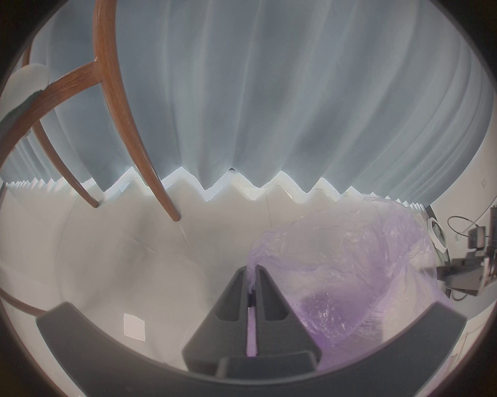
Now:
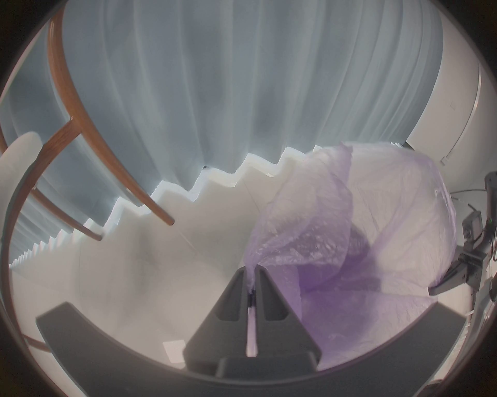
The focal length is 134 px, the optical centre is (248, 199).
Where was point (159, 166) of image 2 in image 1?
[184, 151]
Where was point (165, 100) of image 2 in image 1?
[217, 80]
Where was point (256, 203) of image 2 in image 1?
[273, 228]
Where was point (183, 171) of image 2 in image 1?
[207, 167]
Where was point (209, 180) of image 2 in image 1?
[231, 184]
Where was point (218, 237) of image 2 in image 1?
[220, 252]
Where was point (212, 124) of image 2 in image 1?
[258, 127]
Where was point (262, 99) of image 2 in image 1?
[318, 119]
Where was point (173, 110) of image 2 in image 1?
[221, 96]
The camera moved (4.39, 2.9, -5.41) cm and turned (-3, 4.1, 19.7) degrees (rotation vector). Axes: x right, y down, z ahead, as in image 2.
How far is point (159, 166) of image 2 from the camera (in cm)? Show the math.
Same point in image 1: (184, 151)
Lens distortion: too large to triangulate
Estimated depth ≈ 41.2 cm
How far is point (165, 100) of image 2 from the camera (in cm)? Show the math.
Same point in image 1: (217, 80)
Lens distortion: too large to triangulate
Estimated depth ≈ 24.4 cm
